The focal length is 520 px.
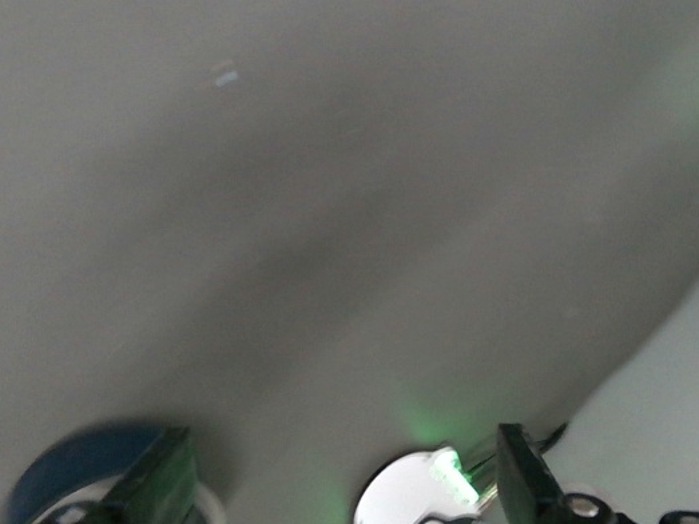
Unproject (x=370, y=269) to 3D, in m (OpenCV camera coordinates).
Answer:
(0.024, 0.008, 0.572)

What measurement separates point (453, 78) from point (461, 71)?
12 millimetres

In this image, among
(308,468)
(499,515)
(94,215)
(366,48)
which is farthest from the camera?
(499,515)

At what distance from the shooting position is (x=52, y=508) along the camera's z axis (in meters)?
0.416

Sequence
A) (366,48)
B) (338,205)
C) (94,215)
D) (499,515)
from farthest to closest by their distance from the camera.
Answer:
(499,515) → (338,205) → (366,48) → (94,215)

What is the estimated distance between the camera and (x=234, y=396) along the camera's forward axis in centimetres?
54.3

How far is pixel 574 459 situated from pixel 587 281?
0.303 m

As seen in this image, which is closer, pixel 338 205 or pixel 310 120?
pixel 310 120

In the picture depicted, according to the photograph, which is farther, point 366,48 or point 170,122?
point 366,48

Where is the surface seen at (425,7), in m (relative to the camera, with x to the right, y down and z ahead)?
(0.075, -0.249, 0.501)

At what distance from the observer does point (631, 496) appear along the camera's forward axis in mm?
759

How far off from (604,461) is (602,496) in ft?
0.179

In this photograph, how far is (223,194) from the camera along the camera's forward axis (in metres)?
0.470

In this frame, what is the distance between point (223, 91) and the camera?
1.449 ft

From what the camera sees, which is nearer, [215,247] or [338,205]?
[215,247]

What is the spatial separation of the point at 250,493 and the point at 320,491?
0.094 metres

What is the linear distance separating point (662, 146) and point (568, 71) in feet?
0.832

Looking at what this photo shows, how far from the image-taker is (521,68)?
22.85 inches

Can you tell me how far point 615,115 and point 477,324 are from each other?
0.340 meters

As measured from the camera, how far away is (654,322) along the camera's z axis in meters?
0.907

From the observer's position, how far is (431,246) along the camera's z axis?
60.1 centimetres

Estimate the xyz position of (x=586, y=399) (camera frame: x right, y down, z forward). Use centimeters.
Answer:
(41.3, 23.9, 87.9)

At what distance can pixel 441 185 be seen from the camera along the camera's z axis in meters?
0.580
